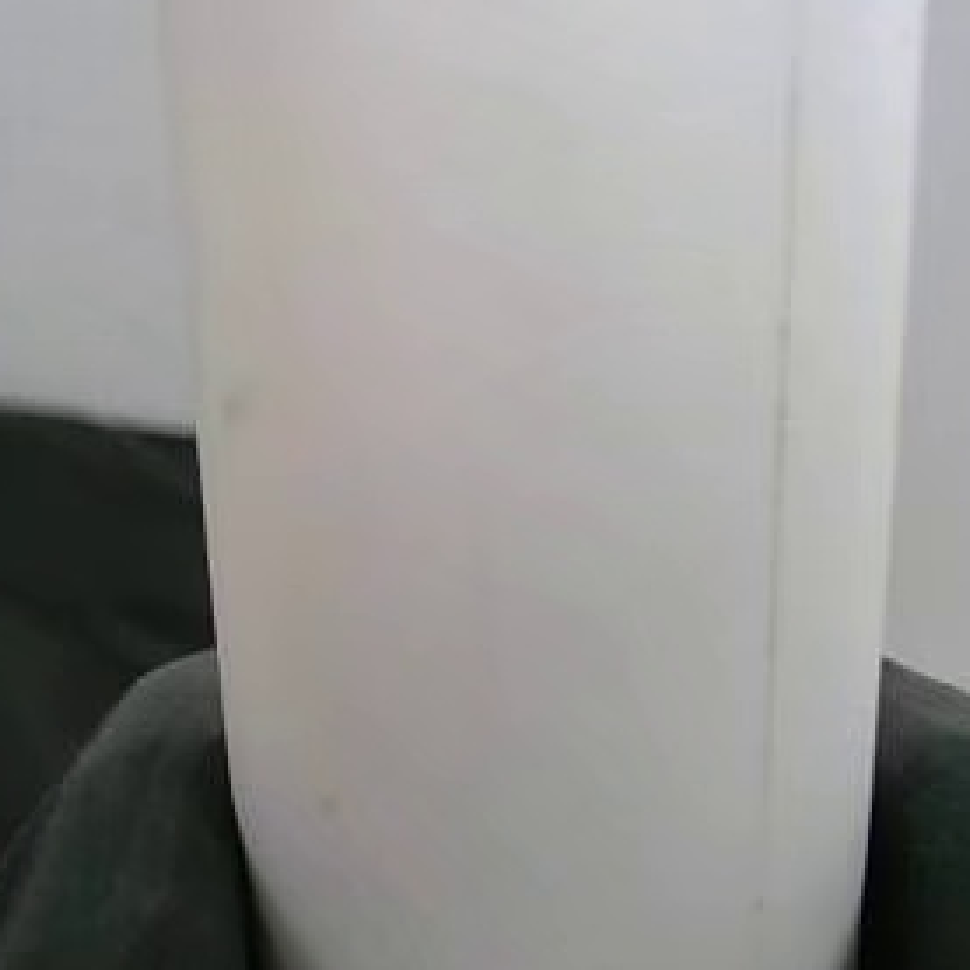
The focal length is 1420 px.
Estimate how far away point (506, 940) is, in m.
0.064
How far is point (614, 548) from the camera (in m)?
0.060
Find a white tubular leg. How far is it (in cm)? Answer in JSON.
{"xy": [551, 54], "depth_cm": 5.7}
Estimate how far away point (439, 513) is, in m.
0.061
